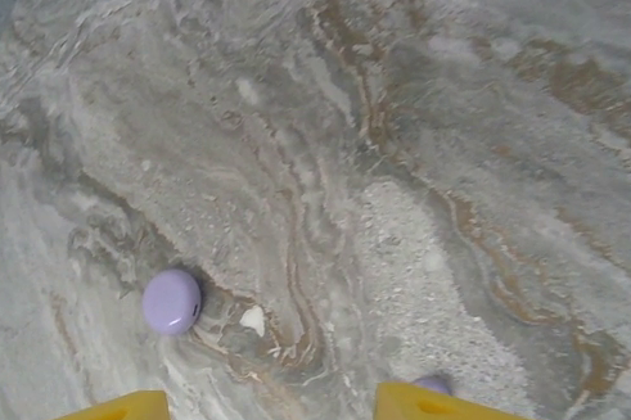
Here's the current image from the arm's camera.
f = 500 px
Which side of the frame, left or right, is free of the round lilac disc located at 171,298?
Right.
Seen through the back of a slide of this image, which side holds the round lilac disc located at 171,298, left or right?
Right.
